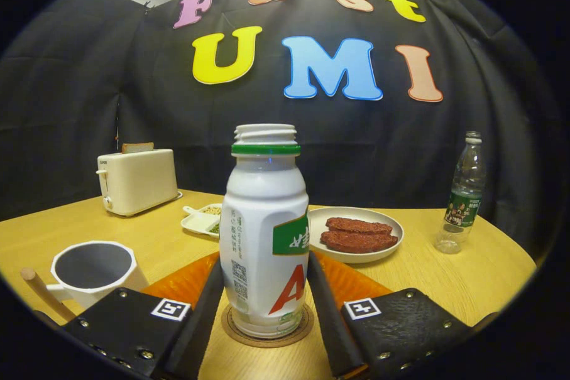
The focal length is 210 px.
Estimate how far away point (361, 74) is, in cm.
52.7
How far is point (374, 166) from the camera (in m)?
0.573
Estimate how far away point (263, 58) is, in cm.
60.1
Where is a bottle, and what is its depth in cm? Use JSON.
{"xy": [264, 235], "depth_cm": 9.2}
